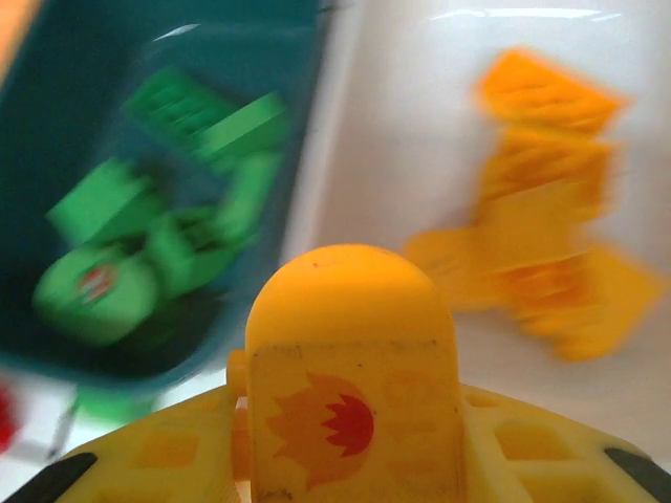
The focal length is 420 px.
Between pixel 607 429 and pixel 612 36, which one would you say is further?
pixel 612 36

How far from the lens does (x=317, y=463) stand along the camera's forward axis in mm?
67

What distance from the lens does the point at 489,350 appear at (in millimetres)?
191

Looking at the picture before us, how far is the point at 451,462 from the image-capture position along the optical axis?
0.061 meters

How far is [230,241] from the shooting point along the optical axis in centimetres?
21.8

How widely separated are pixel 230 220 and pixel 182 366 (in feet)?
0.249

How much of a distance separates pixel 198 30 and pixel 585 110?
24.1cm

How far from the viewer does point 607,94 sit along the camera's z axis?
0.641ft

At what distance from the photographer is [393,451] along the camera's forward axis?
6.6 cm

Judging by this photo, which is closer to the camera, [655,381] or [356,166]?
[655,381]

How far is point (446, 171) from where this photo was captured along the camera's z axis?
221mm

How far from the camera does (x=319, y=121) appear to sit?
238mm

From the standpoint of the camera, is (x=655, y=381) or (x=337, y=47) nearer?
(x=655, y=381)

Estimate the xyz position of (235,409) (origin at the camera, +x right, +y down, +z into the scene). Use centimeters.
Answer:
(-1.9, 2.9, 7.7)

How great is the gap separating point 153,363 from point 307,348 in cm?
16.2

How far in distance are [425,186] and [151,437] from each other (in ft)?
0.602

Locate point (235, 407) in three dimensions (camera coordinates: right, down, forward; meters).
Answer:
(-0.019, 0.029, 0.078)

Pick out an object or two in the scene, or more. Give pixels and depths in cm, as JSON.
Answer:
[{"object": "yellow brick", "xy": [352, 314], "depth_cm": 7.1}]
